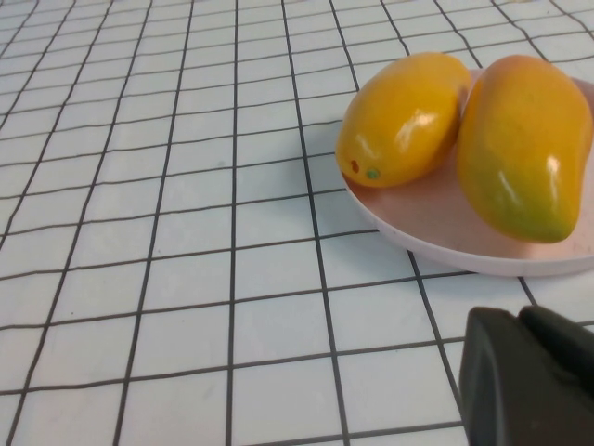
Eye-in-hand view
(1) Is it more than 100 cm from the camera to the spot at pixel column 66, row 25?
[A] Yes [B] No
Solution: [B] No
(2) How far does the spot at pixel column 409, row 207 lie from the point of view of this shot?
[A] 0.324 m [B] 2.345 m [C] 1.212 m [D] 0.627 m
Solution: [A] 0.324 m
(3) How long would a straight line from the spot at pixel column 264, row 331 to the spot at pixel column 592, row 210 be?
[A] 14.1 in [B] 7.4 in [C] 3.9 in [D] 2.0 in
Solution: [B] 7.4 in
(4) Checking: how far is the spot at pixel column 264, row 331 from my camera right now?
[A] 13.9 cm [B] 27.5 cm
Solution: [B] 27.5 cm
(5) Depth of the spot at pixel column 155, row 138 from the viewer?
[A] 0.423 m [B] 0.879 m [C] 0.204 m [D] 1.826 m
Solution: [A] 0.423 m
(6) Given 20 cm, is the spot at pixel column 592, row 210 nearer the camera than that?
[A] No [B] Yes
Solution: [A] No
